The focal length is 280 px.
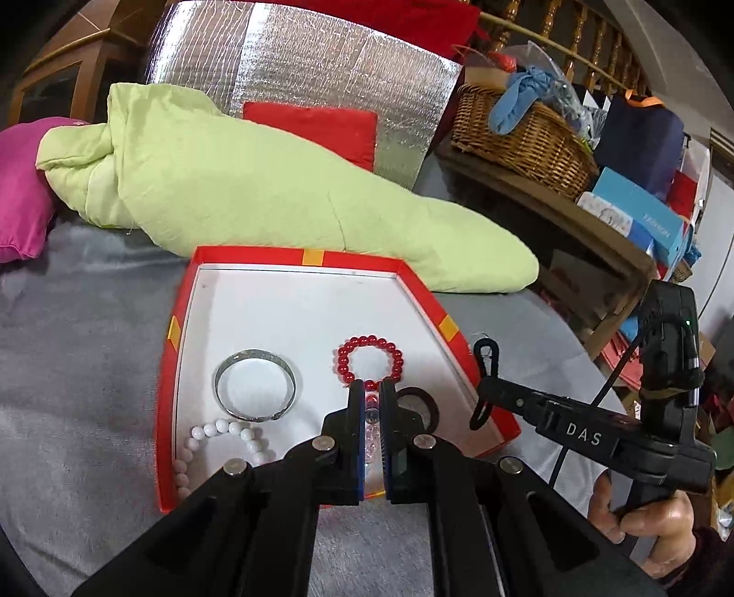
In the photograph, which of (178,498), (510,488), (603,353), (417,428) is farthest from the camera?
(603,353)

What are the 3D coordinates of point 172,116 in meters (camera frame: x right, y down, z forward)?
(-0.247, -0.253, 0.226)

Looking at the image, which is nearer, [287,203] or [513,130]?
[287,203]

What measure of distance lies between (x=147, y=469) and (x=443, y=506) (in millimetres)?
184

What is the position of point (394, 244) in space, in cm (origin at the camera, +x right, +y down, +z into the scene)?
(3.7, -9.3, 36.2)

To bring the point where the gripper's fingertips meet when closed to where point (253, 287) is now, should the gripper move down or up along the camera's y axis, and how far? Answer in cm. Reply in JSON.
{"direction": "up", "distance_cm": 6.5}

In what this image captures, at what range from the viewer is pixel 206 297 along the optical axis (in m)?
0.251

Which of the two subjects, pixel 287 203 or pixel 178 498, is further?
pixel 287 203

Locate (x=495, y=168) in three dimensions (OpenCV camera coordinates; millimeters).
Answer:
(363, -416, 659)

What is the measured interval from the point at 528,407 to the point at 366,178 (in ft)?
1.057

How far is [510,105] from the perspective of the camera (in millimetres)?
458

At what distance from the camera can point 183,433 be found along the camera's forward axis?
149 millimetres

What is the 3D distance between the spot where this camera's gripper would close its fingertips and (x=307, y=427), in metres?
0.083

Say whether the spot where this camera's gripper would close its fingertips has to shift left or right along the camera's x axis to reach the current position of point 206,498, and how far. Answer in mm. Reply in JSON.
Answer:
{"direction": "left", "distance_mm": 37}

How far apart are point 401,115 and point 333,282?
2.512 ft

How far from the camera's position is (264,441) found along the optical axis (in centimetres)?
16.8

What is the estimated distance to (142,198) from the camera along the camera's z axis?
8.03 inches

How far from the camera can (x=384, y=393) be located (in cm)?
11.0

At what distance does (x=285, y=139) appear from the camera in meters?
0.292

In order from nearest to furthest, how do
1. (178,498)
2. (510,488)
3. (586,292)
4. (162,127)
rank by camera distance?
(510,488)
(178,498)
(162,127)
(586,292)

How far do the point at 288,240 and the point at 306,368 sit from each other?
160mm

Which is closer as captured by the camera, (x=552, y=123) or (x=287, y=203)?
(x=287, y=203)

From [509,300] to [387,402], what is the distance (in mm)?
486

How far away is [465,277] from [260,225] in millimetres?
304

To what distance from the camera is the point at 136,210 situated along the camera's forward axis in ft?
0.680

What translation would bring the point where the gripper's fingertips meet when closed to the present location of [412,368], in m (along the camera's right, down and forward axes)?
(0.044, 0.015, 0.130)

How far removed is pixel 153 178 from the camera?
203 mm
